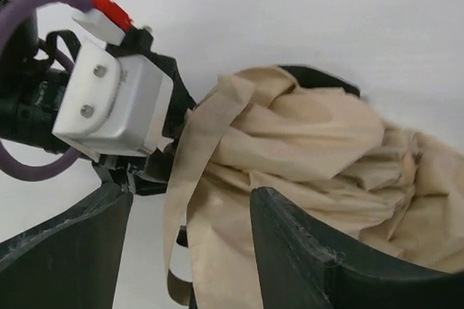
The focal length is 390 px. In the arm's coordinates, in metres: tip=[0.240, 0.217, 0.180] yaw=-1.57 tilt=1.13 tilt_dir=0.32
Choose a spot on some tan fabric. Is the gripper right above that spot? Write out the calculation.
Tan fabric: at (298, 140)
Spot straight below the gripper: (320, 202)
Error right in the picture ~ 0.014 m, after correcting for the viewing angle (in raw pixels, the point is left of the landing spot)
Error up in the picture ~ 0.034 m
Picture right, in the arm's axes = (cos(yaw), sin(yaw)) = (cos(-1.57), sin(-1.57)) = (0.001, -1.000)
Picture up, in the arm's axes = (-sin(yaw), cos(yaw)) = (1.000, 0.001)
Move = error right * picture right + error up * picture up = 0.014 * (0.001, -1.000) + 0.034 * (1.000, 0.001) = (0.034, -0.014) m
Target = tip + move = (0.240, 0.217) + (0.034, -0.014) = (0.274, 0.203) m
Distance to move = sqrt(0.034**2 + (-0.014)**2) = 0.037 m
Lined up (within 0.02 m)? 0.037 >= 0.02, so no
